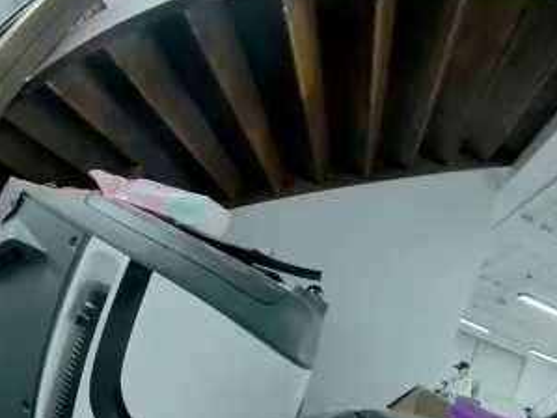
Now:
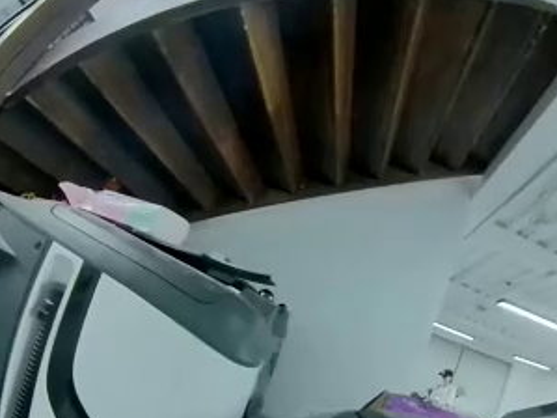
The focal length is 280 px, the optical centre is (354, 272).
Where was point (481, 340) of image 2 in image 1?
[498, 333]
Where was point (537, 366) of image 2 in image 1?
[553, 361]
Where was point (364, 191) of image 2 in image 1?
[392, 182]
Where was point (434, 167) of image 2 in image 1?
[464, 158]
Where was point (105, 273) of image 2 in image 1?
[155, 271]
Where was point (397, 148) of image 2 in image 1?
[428, 139]
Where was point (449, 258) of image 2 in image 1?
[477, 252]
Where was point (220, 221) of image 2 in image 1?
[246, 211]
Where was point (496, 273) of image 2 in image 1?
[518, 266]
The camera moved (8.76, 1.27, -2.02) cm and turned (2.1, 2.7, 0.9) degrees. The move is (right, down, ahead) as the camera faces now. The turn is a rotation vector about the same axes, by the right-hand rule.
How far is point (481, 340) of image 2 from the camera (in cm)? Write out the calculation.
In image 1: (498, 333)
Lens distortion: too large to triangulate
Estimated depth: about 490.5 cm
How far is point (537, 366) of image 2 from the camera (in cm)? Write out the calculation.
In image 1: (553, 361)
Lens distortion: too large to triangulate
Estimated depth: about 519.6 cm
